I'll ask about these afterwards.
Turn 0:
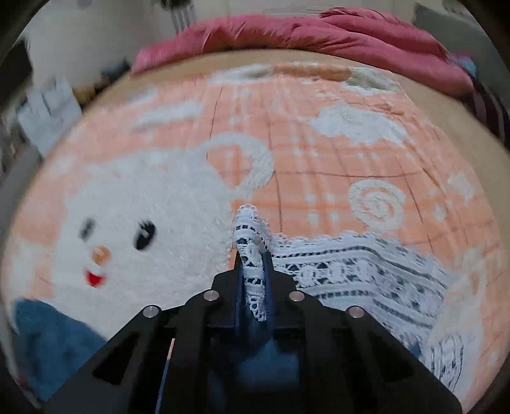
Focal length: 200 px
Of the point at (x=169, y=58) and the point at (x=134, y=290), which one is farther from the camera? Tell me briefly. Probably the point at (x=169, y=58).
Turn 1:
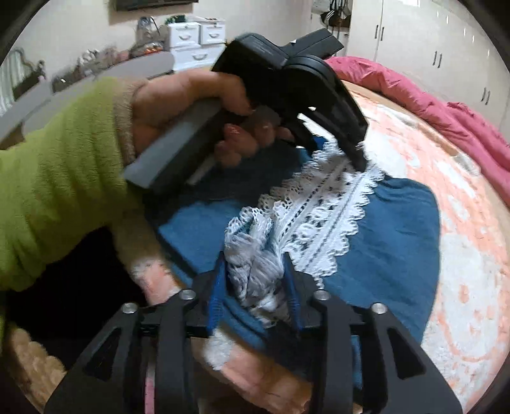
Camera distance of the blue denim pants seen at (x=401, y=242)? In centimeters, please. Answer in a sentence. The blue denim pants seen at (x=401, y=242) sit about 13.7 cm away.
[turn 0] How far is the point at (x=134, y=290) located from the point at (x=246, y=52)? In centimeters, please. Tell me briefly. Straight line: 78.8 cm.
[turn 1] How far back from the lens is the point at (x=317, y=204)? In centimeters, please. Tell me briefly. The camera is 15.5 cm from the point at (x=317, y=204).
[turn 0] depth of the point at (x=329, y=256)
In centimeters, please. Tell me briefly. That's 12.5 cm.
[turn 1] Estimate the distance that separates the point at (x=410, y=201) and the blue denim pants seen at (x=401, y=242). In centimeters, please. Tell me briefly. They're about 5.7 cm apart.
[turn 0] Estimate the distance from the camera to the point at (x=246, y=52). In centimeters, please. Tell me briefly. Somewhere near 55.7 cm.
